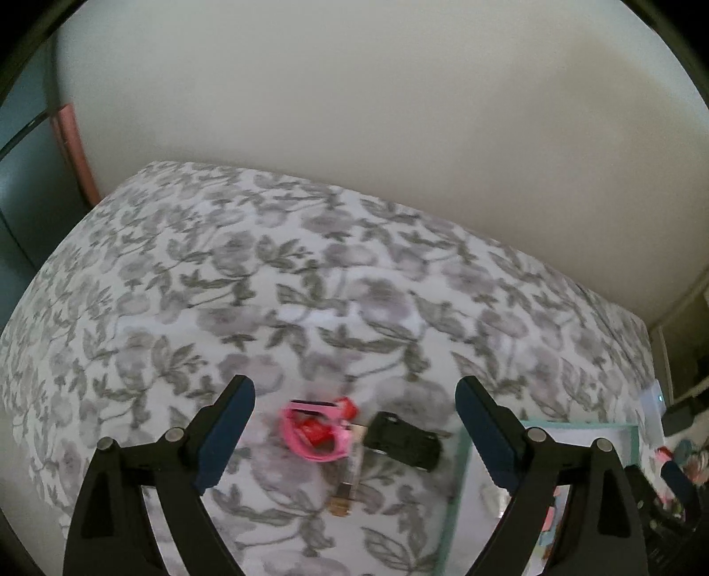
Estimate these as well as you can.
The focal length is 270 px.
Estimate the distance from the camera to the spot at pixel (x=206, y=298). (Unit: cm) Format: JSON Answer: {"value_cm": 29.1}
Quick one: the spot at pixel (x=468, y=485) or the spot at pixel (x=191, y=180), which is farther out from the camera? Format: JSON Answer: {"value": "spot at pixel (x=191, y=180)"}
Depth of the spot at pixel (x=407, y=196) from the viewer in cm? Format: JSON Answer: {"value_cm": 42.6}
